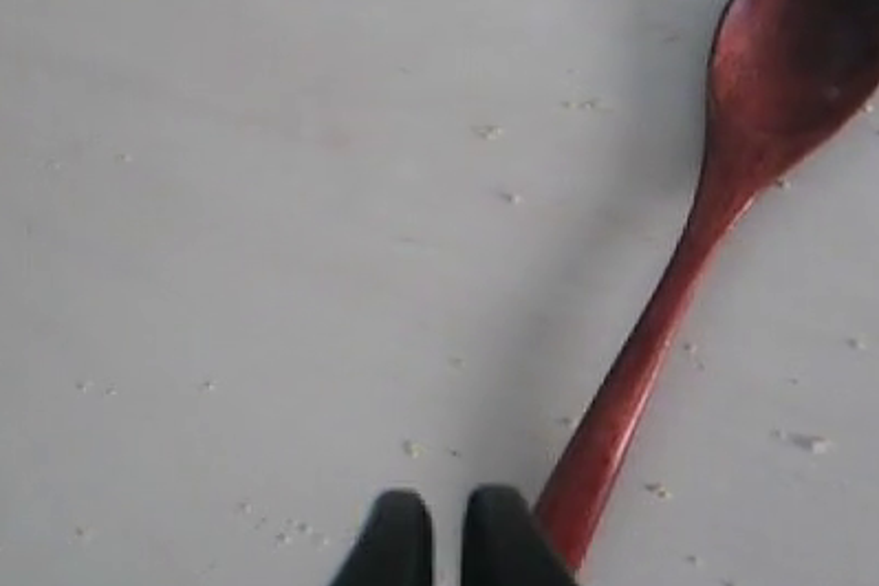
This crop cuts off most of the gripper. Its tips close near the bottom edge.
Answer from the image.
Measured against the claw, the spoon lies right.
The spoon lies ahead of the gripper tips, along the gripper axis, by 171mm.
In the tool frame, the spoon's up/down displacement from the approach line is 36mm up.
